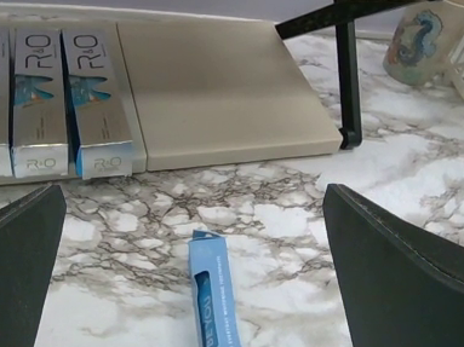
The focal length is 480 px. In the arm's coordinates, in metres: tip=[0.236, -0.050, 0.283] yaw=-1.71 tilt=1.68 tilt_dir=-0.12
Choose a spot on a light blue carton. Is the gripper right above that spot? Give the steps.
Light blue carton: pixel (219, 324)
Going straight down, the gripper lands: below the picture
Error right in the picture ~ 0.053 m
Error up in the picture ~ 0.064 m
Picture right, in the arm's axes = (cos(yaw), sin(yaw)) = (cos(-1.71), sin(-1.71)) = (-0.139, -0.990)
Picture up, in the arm's axes = (-sin(yaw), cos(yaw)) = (0.990, -0.139)
Move = error right * picture right + error up * picture up = 0.053 * (-0.139, -0.990) + 0.064 * (0.990, -0.139) = (0.056, -0.061) m
Goal = tip + move = (0.236, -0.050) + (0.056, -0.061) = (0.292, -0.111) m
Length of the move = sqrt(0.056**2 + (-0.061)**2) = 0.083 m
Lined up (within 0.02 m)? 0.083 >= 0.02, so no
